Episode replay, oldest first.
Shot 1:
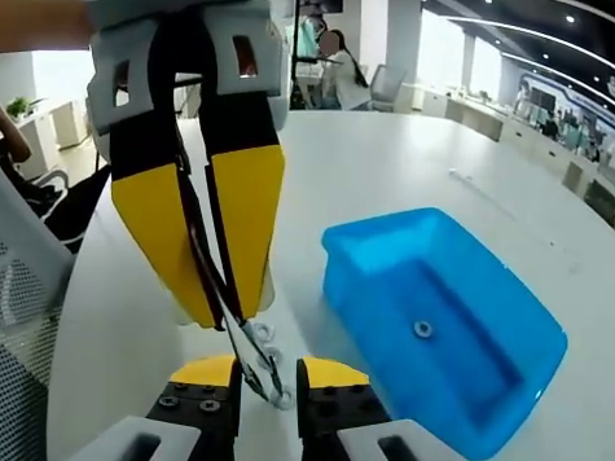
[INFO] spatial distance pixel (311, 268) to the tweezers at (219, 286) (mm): 157
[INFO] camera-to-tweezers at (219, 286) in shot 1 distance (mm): 72
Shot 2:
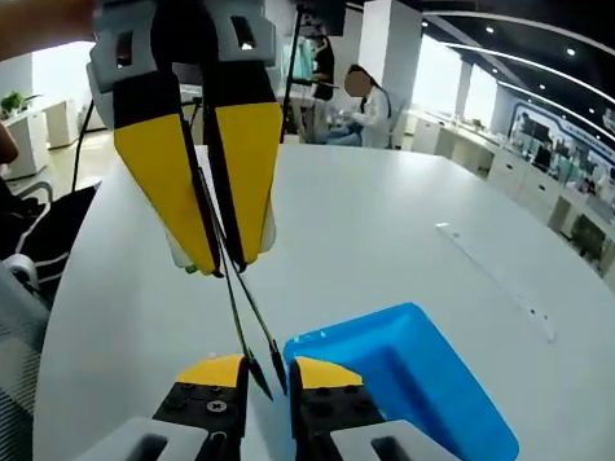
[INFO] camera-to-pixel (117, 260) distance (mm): 257
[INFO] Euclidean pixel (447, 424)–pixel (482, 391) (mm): 45
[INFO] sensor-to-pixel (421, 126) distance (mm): 2924
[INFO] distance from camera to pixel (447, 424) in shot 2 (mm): 160
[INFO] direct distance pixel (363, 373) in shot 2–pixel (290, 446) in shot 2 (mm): 86
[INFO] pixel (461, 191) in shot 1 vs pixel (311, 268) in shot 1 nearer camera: pixel (311, 268) in shot 1
